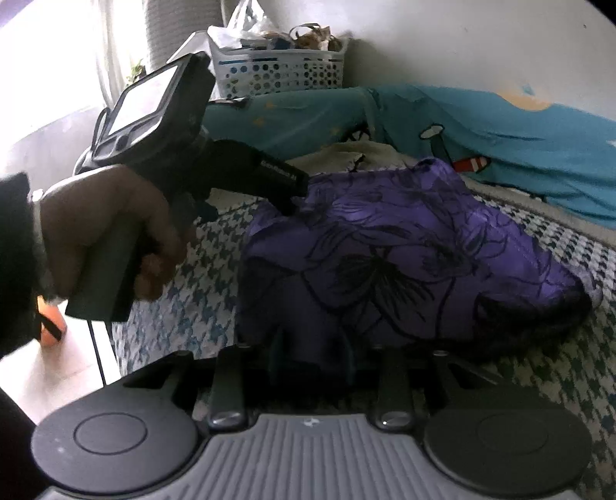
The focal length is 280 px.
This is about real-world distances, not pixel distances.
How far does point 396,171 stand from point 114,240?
30.6 centimetres

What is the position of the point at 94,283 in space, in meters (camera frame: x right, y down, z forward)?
(-0.126, 0.011, 0.132)

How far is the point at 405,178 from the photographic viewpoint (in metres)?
0.313

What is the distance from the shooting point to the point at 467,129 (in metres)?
0.400

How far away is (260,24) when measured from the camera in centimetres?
50.5

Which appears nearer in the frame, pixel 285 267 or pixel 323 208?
pixel 285 267

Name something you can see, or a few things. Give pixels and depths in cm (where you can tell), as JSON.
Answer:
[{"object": "houndstooth-covered bed", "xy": [570, 369]}, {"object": "crumpled purple floral satin garment", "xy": [389, 246], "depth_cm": 19.1}]

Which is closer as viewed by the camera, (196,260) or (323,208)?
(323,208)

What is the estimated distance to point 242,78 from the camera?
462mm

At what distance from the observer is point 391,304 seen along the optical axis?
0.159 metres

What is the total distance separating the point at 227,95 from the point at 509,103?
50.9 centimetres

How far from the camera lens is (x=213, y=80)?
17.1 centimetres

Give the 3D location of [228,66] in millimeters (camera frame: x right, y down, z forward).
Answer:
(-157, -377, 433)

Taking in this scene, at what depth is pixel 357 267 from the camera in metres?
0.182

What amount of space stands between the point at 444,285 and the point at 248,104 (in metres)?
0.408

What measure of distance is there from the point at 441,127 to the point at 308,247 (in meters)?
0.408

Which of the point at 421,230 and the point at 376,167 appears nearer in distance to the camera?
the point at 421,230

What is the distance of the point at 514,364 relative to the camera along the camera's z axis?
0.148 metres
